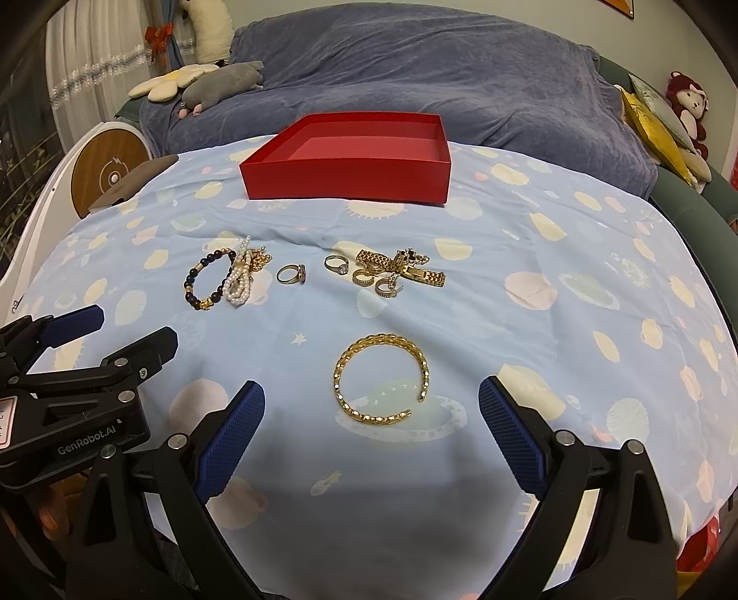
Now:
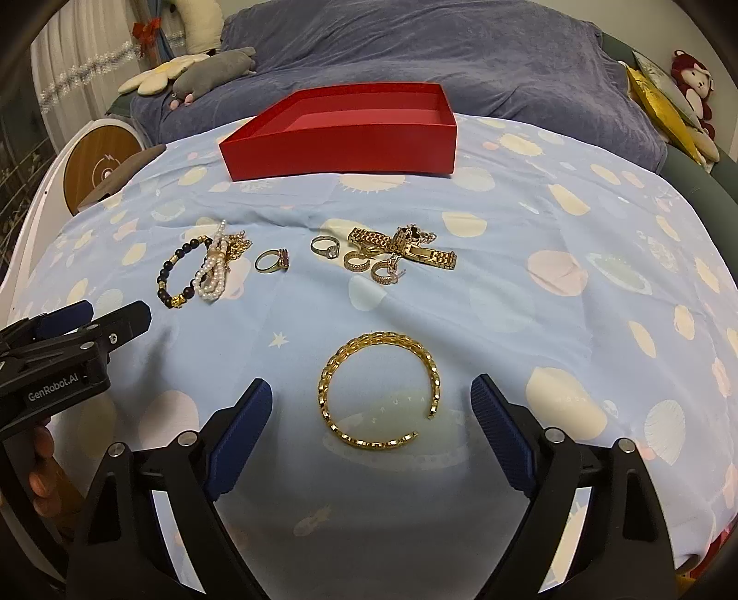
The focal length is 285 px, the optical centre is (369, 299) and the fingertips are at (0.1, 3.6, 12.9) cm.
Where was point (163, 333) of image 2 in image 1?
[191, 331]
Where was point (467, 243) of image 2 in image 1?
[454, 265]
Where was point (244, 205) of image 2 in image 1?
[262, 223]
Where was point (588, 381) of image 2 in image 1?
[552, 379]
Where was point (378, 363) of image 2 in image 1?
[379, 358]
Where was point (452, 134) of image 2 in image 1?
[447, 169]
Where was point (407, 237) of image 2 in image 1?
[405, 258]
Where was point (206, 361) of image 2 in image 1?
[234, 355]
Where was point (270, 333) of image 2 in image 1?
[292, 333]
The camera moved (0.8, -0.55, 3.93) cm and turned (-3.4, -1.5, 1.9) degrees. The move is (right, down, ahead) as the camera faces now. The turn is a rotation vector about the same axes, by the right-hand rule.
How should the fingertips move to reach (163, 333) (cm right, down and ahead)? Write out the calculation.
In image 1: (191, 331)
Lens distortion: too large to triangulate
Estimated depth ≈ 15.7 cm
Right of the camera ≈ -14.1 cm
Down from the camera ≈ 2.3 cm
Offset = (right, down, depth) - fingertips = (-14.1, 2.3, 15.7) - (0.1, 3.6, 12.9) = (-14.2, -1.3, 2.8) cm
Between the fingers? no
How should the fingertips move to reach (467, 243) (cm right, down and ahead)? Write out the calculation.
In image 1: (454, 265)
Lens distortion: small
Without the rotation = (454, 265) rotated by (3.4, 1.5, -1.9) degrees = (462, 244)
Shift in x = 462 - 467 = -5 px, too small to triangulate
Estimated depth ≈ 18.8 cm
Right of the camera ≈ 6.9 cm
Down from the camera ≈ -3.9 cm
Offset = (right, down, depth) - fingertips = (6.9, -3.9, 18.8) - (0.1, 3.6, 12.9) = (6.8, -7.5, 5.9) cm
Between the fingers? no
